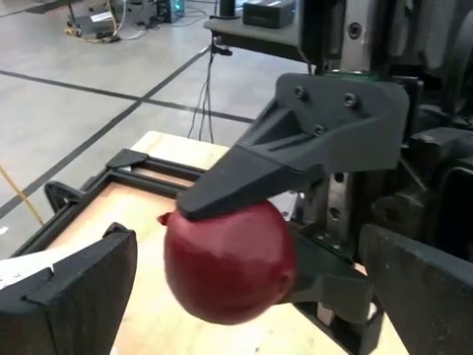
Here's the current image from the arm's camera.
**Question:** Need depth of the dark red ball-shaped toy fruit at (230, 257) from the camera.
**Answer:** About 0.098 m from the camera.

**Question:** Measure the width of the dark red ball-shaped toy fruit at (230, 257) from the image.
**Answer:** Around 0.043 m across.

